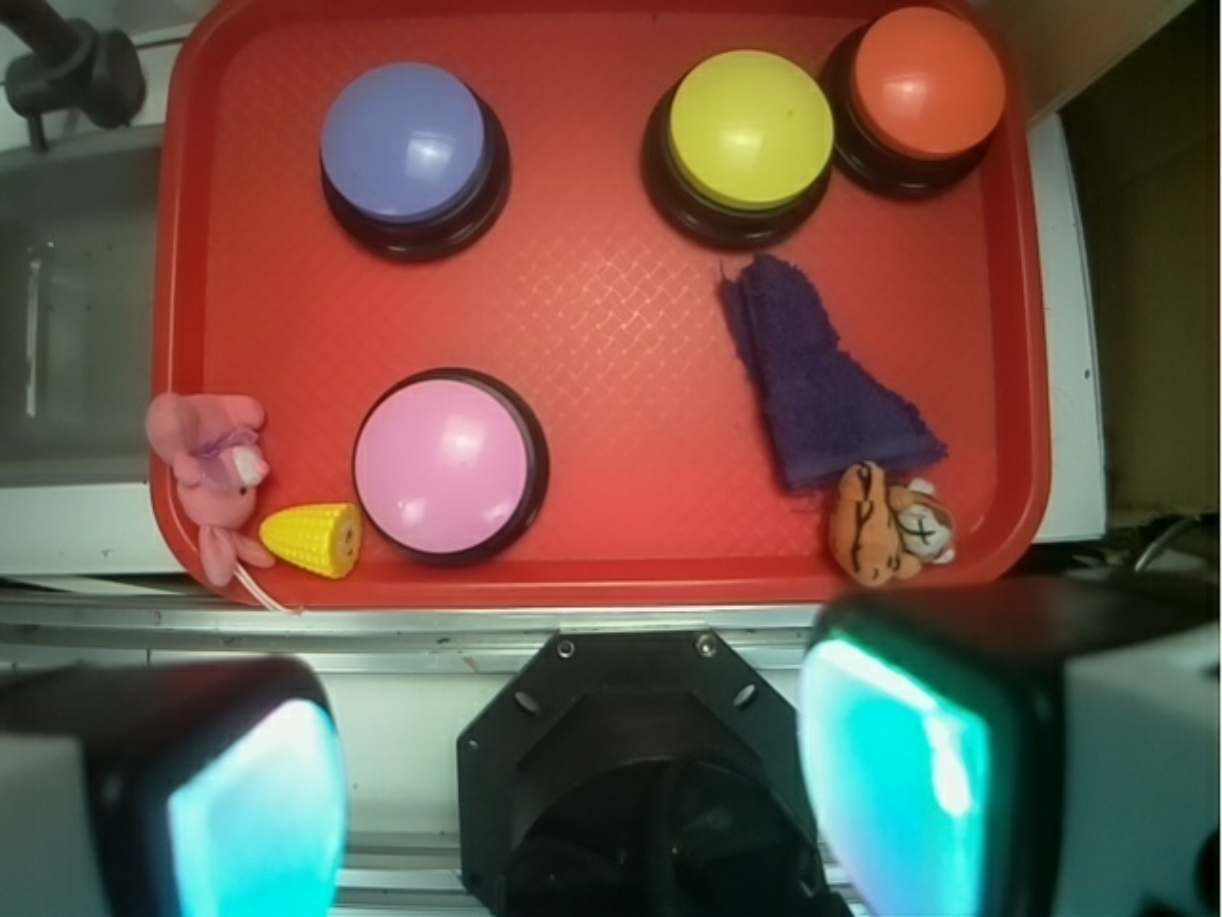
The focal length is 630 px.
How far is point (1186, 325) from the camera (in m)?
0.26
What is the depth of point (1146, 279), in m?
0.27
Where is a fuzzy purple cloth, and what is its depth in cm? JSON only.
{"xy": [833, 419], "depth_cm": 27.2}
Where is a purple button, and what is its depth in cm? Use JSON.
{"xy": [405, 125], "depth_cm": 25.5}
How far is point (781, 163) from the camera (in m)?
0.26
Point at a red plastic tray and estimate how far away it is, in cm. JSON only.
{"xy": [583, 300], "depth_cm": 28.7}
